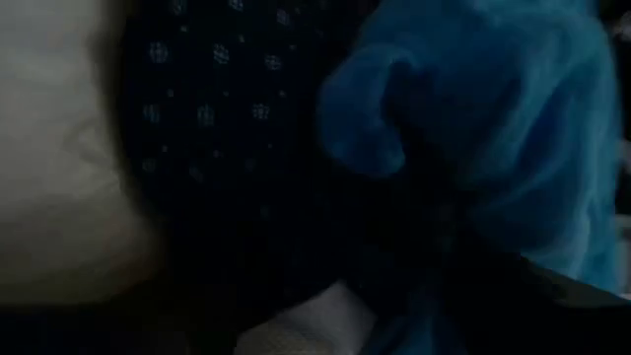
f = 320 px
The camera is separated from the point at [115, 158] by 8.9 cm.
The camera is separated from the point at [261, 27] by 10.3 cm.
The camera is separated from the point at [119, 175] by 9.0 cm.
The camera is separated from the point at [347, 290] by 10.9 cm.
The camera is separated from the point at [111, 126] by 8.8 cm.
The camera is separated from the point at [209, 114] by 9.9 cm.
